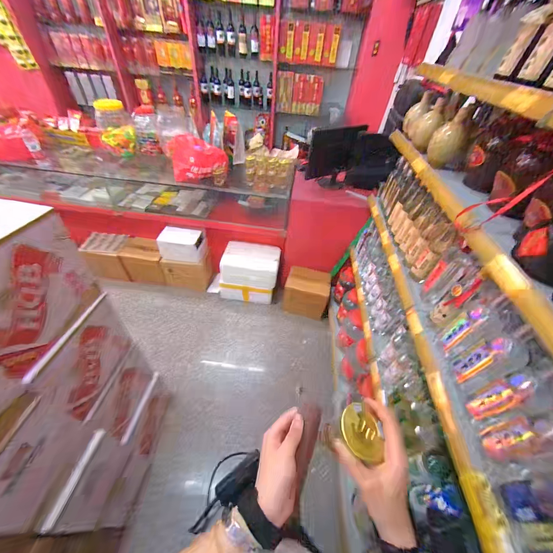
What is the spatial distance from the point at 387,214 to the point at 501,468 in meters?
1.011

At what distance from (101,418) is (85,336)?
35.5cm

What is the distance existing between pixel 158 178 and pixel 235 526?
2.308 metres

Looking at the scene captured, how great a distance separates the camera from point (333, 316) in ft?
5.470

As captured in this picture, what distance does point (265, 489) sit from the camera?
0.981 ft

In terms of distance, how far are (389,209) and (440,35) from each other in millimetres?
1308

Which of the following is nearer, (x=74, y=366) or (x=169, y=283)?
(x=74, y=366)

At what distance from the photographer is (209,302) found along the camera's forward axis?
202.4cm

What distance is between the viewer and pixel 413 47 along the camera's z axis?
191.0 centimetres

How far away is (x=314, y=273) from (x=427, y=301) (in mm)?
1002

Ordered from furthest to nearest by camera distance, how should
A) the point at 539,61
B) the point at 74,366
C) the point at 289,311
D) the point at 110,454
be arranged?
the point at 289,311 → the point at 110,454 → the point at 74,366 → the point at 539,61

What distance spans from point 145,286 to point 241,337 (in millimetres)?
846

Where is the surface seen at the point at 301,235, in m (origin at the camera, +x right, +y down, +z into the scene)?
(0.182, -0.297, 1.793)

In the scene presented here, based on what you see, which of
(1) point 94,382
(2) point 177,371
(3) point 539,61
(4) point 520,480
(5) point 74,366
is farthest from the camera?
(2) point 177,371

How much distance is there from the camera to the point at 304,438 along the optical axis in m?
0.343

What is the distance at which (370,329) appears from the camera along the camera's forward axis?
118.0 cm

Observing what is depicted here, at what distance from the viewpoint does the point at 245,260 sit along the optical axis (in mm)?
1871

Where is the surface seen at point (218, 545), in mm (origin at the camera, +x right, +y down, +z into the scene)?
(-66, 302, 277)

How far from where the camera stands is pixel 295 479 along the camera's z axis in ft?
1.043

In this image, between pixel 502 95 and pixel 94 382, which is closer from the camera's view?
pixel 502 95

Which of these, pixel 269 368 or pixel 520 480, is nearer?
pixel 520 480

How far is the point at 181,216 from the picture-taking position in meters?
1.843

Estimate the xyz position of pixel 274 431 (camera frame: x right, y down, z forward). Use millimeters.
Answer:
(-2, 213, 337)
